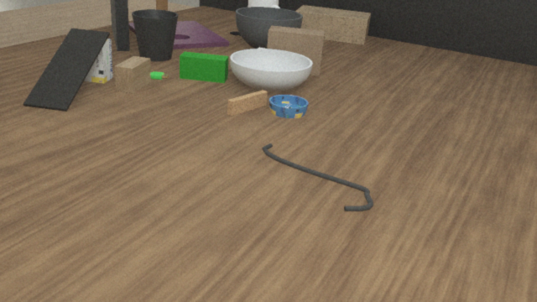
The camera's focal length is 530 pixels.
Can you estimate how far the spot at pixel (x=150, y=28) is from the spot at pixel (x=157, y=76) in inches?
4.7 in
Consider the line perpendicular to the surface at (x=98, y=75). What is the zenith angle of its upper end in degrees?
90°
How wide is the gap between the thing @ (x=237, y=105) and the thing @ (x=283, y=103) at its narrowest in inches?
0.4 in
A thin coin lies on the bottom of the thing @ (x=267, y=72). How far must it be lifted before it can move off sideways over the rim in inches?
1.6 in
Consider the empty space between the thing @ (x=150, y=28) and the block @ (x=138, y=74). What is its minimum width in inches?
4.3 in
